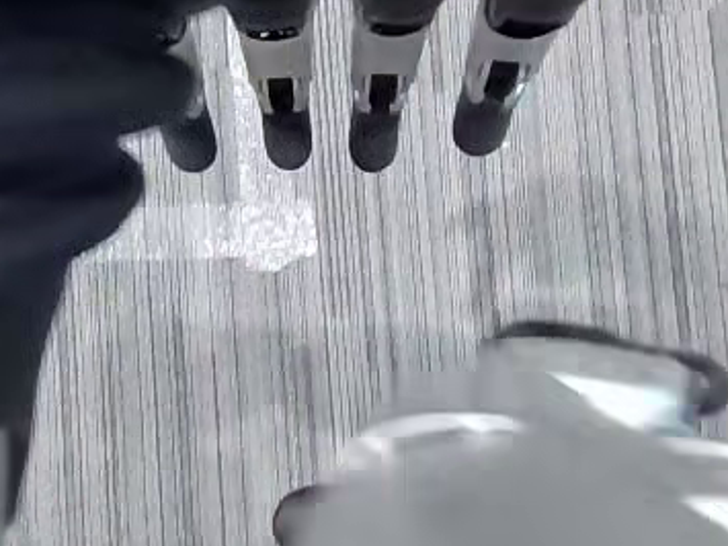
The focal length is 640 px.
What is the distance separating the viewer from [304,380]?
0.612 metres

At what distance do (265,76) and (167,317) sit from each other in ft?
1.610

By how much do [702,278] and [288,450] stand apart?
0.395 metres

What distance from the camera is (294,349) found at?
609 millimetres

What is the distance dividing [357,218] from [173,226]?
0.177 metres

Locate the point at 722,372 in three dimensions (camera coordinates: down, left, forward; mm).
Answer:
(83, -302, 601)

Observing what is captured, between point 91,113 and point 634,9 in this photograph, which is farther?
point 634,9

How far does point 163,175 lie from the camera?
59.9cm

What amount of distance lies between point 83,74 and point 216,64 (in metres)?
0.580

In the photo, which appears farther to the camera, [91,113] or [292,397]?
[292,397]

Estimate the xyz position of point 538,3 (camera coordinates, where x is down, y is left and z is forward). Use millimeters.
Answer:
(-47, -30, 116)

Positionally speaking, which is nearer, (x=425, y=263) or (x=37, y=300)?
(x=37, y=300)

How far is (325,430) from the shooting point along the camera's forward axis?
61.5 cm

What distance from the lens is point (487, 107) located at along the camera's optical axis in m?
0.167

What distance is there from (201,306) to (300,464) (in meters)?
0.176

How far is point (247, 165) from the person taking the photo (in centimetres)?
59.6

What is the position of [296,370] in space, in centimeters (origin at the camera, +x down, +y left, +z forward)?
(9.2, 6.5, 61.1)

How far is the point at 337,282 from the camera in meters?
0.602

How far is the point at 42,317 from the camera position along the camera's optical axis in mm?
67

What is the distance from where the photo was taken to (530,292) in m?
0.599

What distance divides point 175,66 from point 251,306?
555 mm
